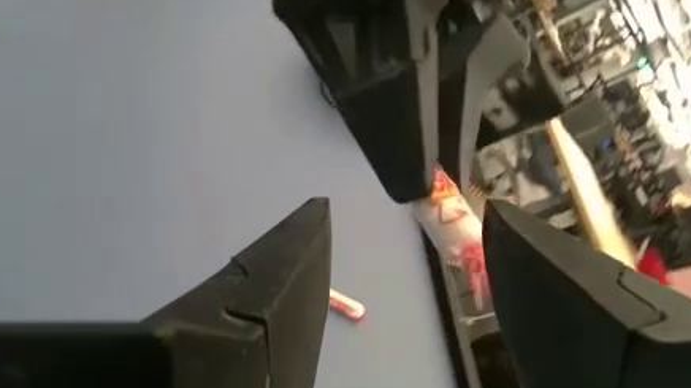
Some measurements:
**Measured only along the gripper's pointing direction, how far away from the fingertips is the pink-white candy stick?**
0.27 m

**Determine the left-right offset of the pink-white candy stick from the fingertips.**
left by 0.02 m

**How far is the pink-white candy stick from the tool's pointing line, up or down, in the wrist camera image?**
down by 0.25 m

